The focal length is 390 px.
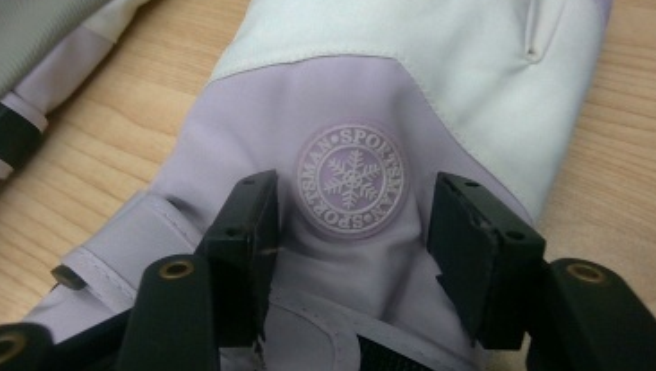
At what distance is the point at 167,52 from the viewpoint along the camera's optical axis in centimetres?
16.2

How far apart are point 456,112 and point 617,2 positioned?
0.109 meters

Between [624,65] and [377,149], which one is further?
[624,65]

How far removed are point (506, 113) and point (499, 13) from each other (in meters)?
0.035

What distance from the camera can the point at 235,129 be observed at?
0.102m

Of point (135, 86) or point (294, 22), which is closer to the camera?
point (294, 22)

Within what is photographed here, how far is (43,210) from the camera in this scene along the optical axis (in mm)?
134

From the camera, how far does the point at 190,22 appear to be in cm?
16.9

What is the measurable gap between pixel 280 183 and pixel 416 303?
1.69 inches

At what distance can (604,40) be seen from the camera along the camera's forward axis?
148mm

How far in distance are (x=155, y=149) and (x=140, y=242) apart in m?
0.062

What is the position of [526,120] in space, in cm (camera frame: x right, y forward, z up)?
(5.2, 10.4, 1.7)

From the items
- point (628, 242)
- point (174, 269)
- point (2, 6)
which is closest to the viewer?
point (174, 269)

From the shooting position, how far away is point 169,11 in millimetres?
173

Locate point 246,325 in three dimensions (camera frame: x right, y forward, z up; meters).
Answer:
(-0.014, 0.068, -0.025)

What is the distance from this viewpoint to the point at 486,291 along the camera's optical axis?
6.9 cm

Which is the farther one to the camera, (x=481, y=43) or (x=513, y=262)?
(x=481, y=43)

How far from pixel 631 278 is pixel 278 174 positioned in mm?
102

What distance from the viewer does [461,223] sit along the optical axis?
0.078 m

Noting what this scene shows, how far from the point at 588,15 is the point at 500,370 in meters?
0.105

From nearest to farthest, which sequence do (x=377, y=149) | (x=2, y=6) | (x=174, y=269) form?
(x=174, y=269)
(x=377, y=149)
(x=2, y=6)

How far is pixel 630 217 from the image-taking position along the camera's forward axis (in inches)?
4.64

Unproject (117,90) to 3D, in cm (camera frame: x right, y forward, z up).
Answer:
(-8.5, 15.5, 3.8)
